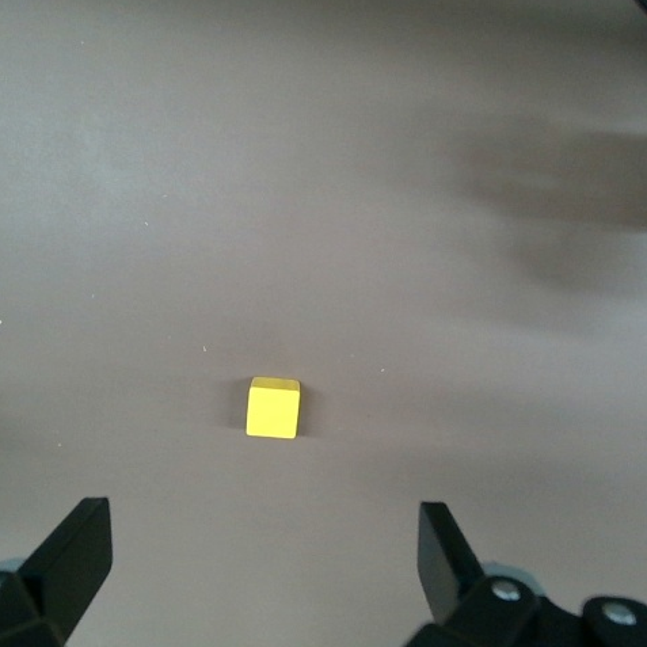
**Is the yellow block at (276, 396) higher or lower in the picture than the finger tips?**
The yellow block at (276, 396) is higher in the picture.

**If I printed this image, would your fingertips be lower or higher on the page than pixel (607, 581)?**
In the image, the fingertips appear higher than pixel (607, 581).

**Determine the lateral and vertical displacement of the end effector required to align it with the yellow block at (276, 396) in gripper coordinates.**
Move 0.6 in left and 2.1 in down.

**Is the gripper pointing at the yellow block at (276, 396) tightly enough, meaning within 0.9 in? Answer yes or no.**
no

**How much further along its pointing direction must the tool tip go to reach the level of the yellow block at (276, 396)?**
The yellow block at (276, 396): 13.8 in.

